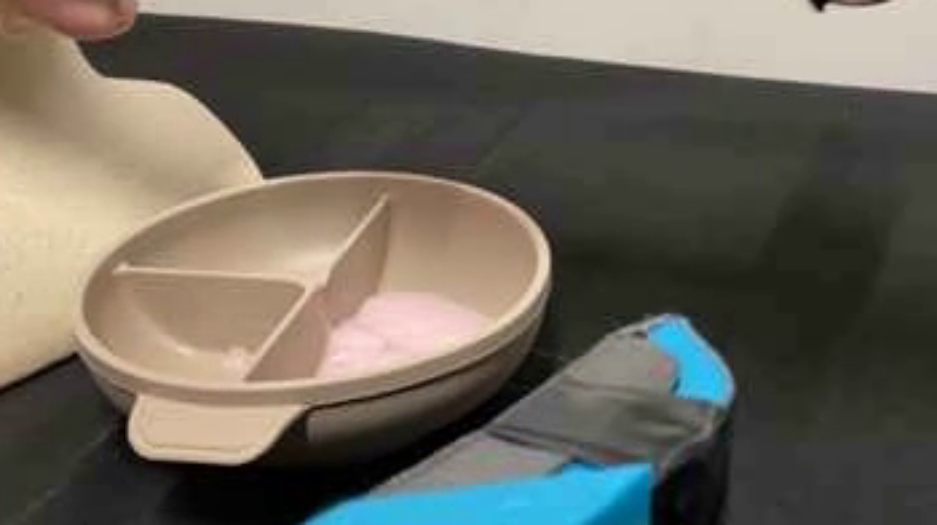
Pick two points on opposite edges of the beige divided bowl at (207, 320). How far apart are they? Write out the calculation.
True size ~ 15.9 cm
Edge pixels: (78, 320), (539, 320)
Apparent size = 539 - 78 = 461 px
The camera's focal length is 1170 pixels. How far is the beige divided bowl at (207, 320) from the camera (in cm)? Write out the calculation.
Depth = focal length * true size / apparent size = 1170 * 15.9 / 461 = 40.4 cm
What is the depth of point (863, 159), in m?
0.591
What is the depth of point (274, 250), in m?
0.488
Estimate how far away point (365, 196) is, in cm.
49.1
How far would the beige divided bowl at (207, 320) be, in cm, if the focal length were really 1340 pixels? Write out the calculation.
Depth = focal length * true size / apparent size = 1340 * 15.9 / 461 = 46.2 cm
